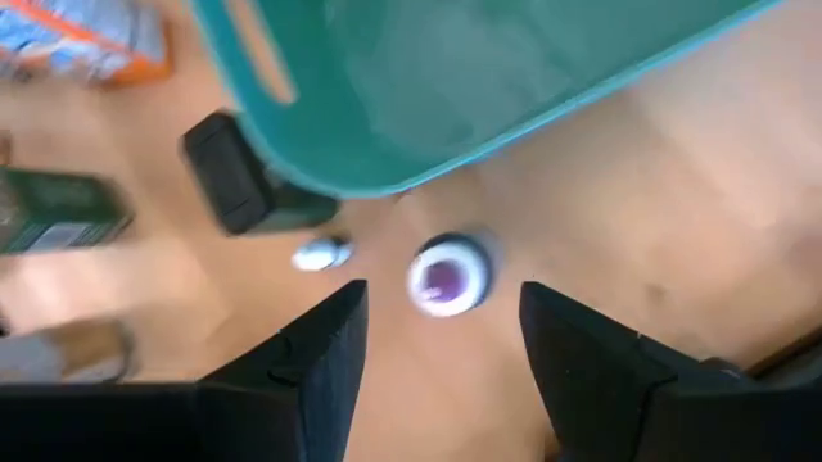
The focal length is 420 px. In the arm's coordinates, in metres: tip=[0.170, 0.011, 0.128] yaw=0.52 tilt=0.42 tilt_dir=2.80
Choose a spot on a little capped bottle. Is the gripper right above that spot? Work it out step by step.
Little capped bottle: at (448, 275)
Going straight down, the gripper lands at: (472, 274)
Gap right in the image ≈ -0.009 m
Gap up in the image ≈ -0.001 m
Image right, in the arm's axes = (cos(yaw), sin(yaw)) = (cos(0.52), sin(0.52)) = (0.868, 0.497)
Image up, in the arm's axes = (-sin(yaw), cos(yaw)) = (-0.497, 0.868)
Move = gap right · image right + gap up · image up = -0.009 · (0.868, 0.497) + (-0.001) · (-0.497, 0.868) = (-0.007, -0.005) m
Goal = tip + move = (0.170, 0.011) + (-0.007, -0.005) = (0.163, 0.006) m
Length of the move = √((-0.007)² + (-0.005)²) = 0.009 m
Lined up (within 0.02 m)? 0.009 < 0.02, so yes
